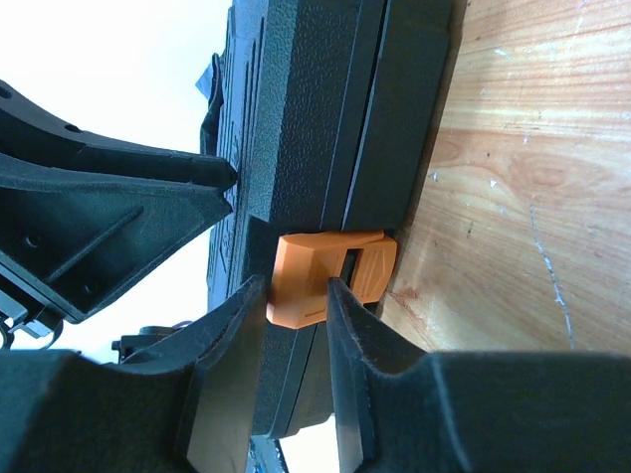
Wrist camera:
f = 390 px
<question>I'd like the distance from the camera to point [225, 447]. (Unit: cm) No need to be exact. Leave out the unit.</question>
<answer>9</answer>
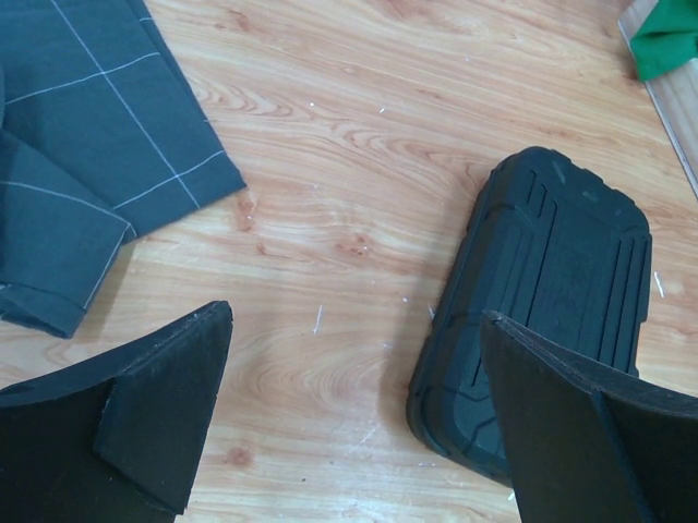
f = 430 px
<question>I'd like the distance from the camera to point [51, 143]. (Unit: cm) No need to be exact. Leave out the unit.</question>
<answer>28</answer>
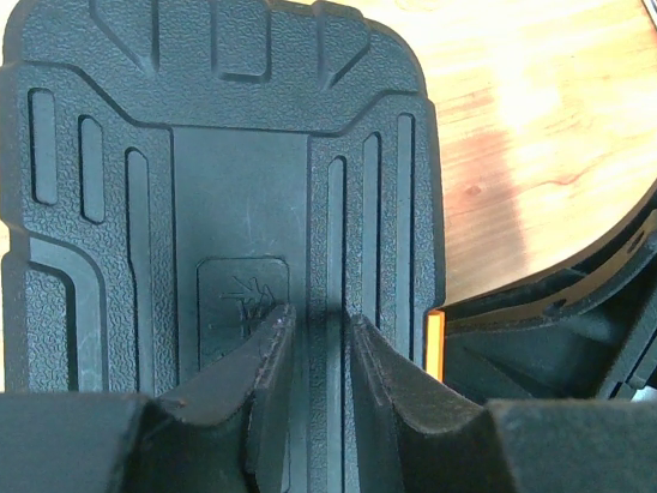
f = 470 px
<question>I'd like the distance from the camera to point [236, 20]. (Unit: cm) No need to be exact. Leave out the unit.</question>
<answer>14</answer>
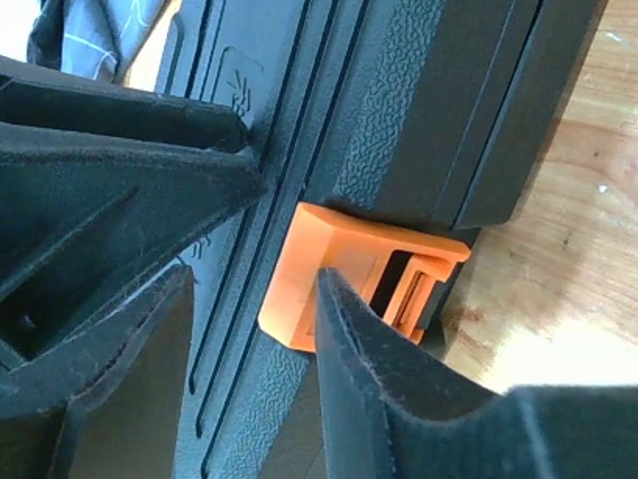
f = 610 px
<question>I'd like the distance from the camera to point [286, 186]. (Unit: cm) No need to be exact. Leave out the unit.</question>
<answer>17</answer>
